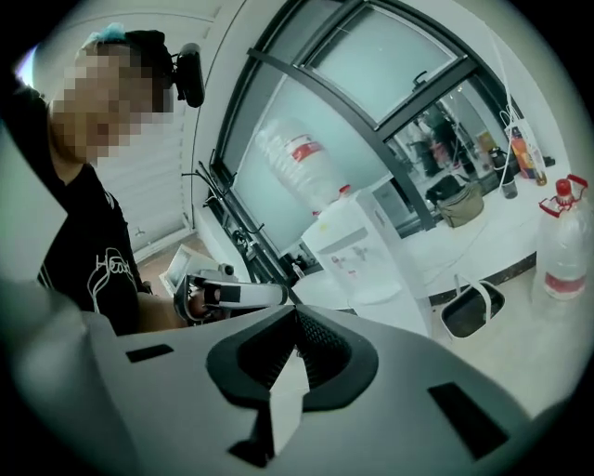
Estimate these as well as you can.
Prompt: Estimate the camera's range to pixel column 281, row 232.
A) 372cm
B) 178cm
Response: B

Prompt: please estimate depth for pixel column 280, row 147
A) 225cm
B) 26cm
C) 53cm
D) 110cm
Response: C

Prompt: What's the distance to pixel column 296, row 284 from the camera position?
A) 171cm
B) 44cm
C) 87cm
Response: A

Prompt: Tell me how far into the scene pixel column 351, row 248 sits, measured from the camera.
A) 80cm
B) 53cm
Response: B

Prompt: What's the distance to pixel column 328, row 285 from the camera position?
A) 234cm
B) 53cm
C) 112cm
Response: C

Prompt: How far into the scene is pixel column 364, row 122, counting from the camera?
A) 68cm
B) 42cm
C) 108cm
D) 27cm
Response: A

